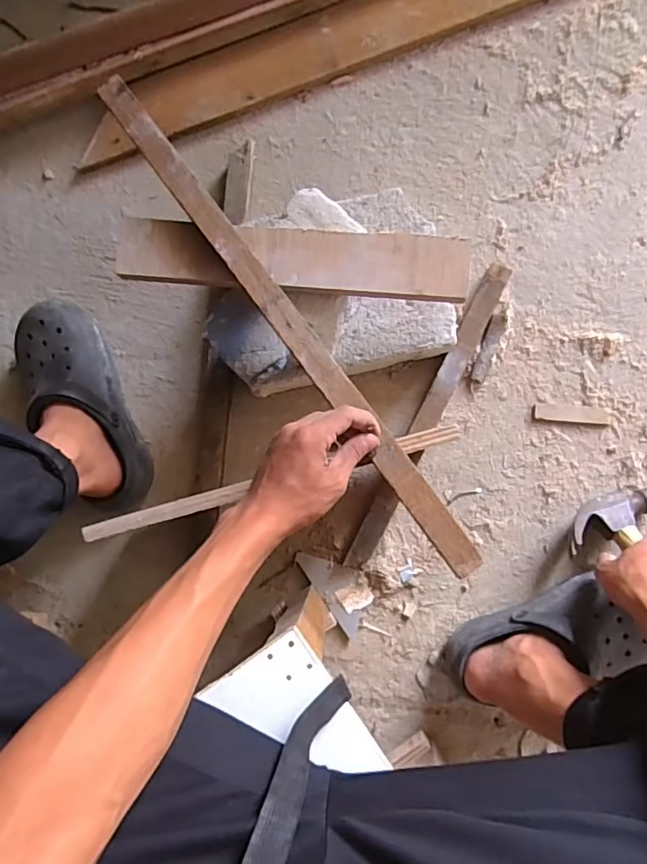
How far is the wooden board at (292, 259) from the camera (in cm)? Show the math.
Endpoints: (118, 248), (470, 270)
Actual size ≈ 35.6 cm
Size in the image = √((470 − 118)² + (270 − 248)²) = 353 px
Focal length ≈ 530 px
Depth = focal length × actual size / size in the image = 530 × 35.6 / 353 = 53.5 cm
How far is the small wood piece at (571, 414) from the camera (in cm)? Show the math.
Endpoints: (531, 411), (611, 418)
Actual size ≈ 10.0 cm
Size in the image = √((611 − 531)² + (418 − 411)²) = 80 px
Depth = focal length × actual size / size in the image = 530 × 10.0 / 80 = 66.2 cm
